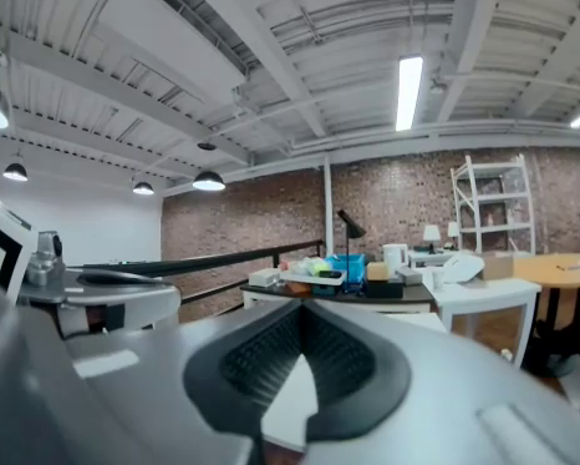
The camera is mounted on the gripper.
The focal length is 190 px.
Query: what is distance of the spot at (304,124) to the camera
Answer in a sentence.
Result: I'd estimate 9.2 ft.
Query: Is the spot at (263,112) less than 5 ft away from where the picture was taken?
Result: No.
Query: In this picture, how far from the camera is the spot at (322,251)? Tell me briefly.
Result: Estimated at 10.8 ft.
